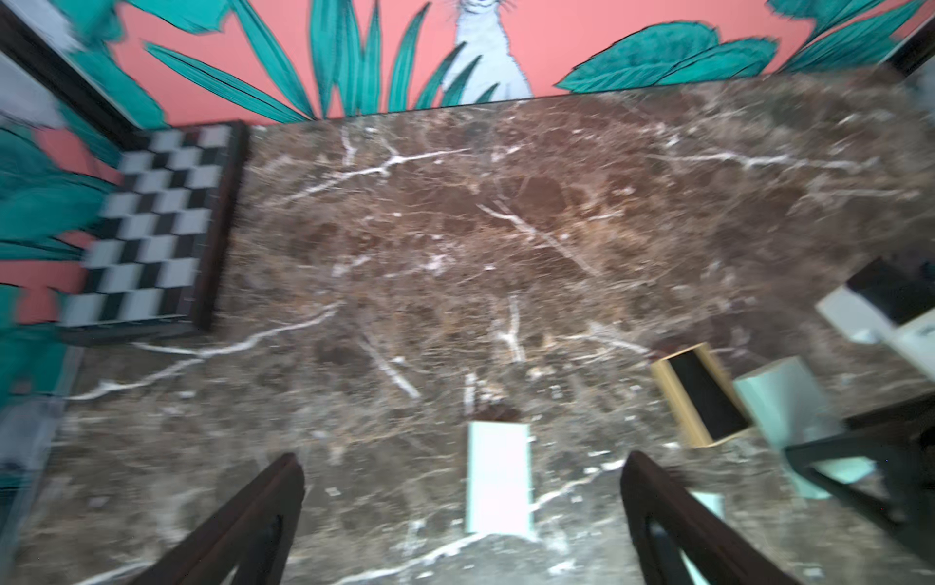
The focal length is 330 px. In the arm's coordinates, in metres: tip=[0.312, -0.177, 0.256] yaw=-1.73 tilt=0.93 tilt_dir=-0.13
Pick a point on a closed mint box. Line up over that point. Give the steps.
Closed mint box: at (497, 476)
Where the gripper would land: (467, 462)
Error right in the picture: about 0.026 m
Error up in the picture: about -0.010 m
Picture right, in the arm's axes = (cos(yaw), sin(yaw)) = (cos(-1.73), sin(-1.73)) = (-0.159, -0.987)
Picture up, in the arm's axes = (-sin(yaw), cos(yaw)) = (0.987, -0.159)
Move = error right * picture right + error up * picture up = 0.026 * (-0.159, -0.987) + (-0.010) * (0.987, -0.159) = (-0.014, -0.024) m
New position = tip + move = (0.312, -0.177) + (-0.014, -0.024) = (0.298, -0.201) m
Length of the move = sqrt((-0.014)^2 + (-0.024)^2) = 0.028 m
Lined up before moving (within 0.02 m)? 0.028 >= 0.02, so no
